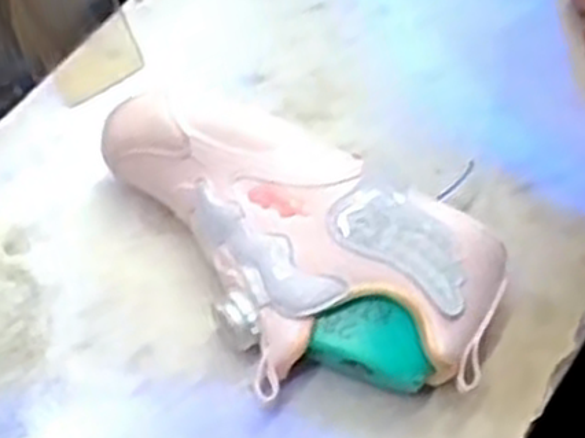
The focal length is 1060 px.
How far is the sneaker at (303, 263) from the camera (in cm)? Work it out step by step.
Opposite edges: (100, 144), (484, 336)
Real size across the line of sight ≈ 18.3 cm
Size in the image = √((484 − 100)² + (336 − 144)²) = 429 px
Distance from the camera = focal length × real size / size in the image = 1060 × 18.3 / 429 = 45.2 cm
